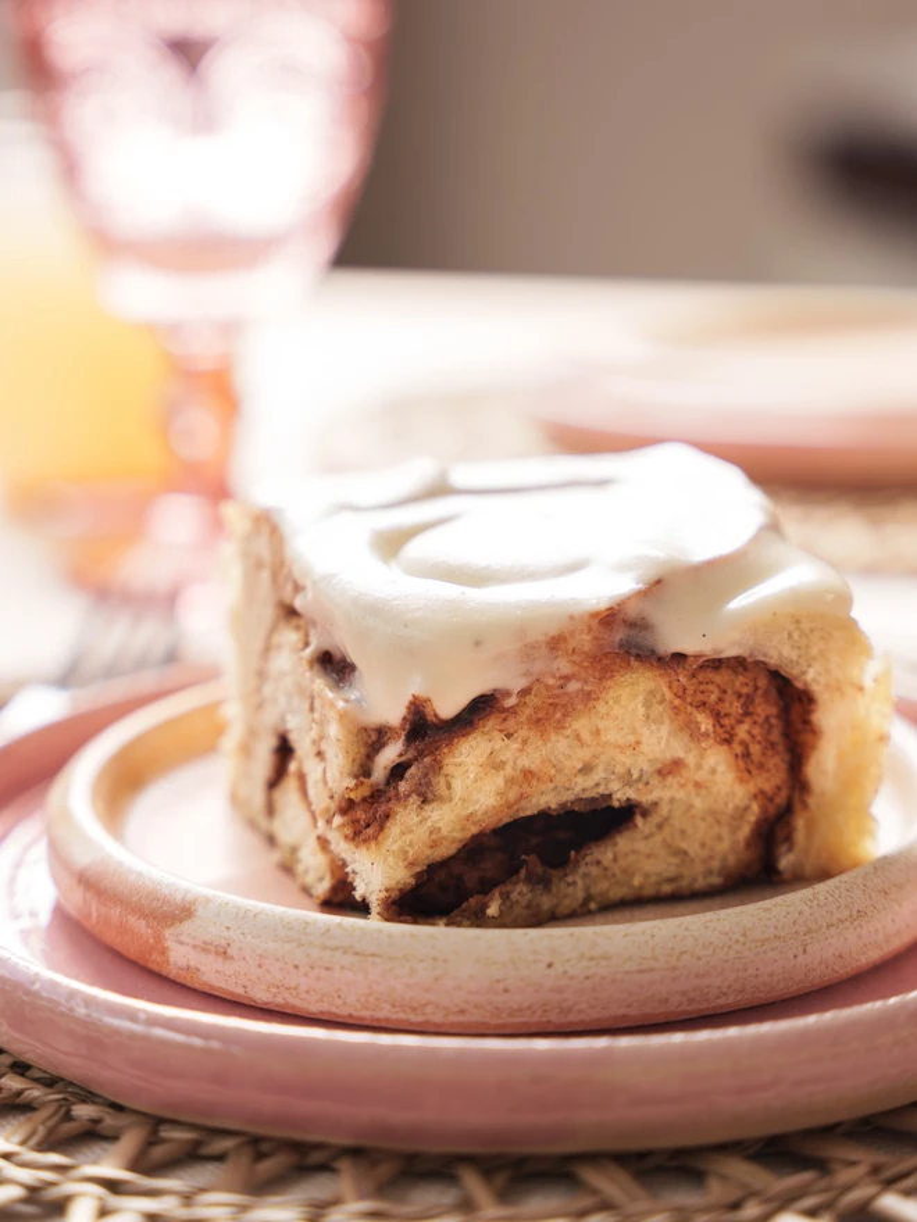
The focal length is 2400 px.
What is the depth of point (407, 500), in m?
0.41
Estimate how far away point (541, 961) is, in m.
0.34
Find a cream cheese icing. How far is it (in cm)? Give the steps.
Pixel: (532, 564)
Opposite edges: (303, 585), (824, 564)
Span in pixels = √((824 − 303)² + (585 − 564)²) = 521 px
Actual span ≈ 8.3 cm
Depth = focal length × actual span ÷ span in pixels = 2400 × 8.3 ÷ 521 = 38.2 cm
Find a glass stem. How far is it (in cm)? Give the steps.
Pixel: (200, 408)
Opposite edges: (199, 325), (202, 497)
Span in pixels = √((202 − 199)² + (497 − 325)²) = 172 px
Actual span ≈ 4.3 cm
Depth = focal length × actual span ÷ span in pixels = 2400 × 4.3 ÷ 172 = 60.0 cm
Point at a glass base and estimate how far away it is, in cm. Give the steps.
Pixel: (129, 538)
Opposite edges: (21, 518), (217, 553)
Span in pixels = √((217 − 21)² + (553 − 518)²) = 199 px
Actual span ≈ 5.0 cm
Depth = focal length × actual span ÷ span in pixels = 2400 × 5.0 ÷ 199 = 60.3 cm
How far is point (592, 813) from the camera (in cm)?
38.4
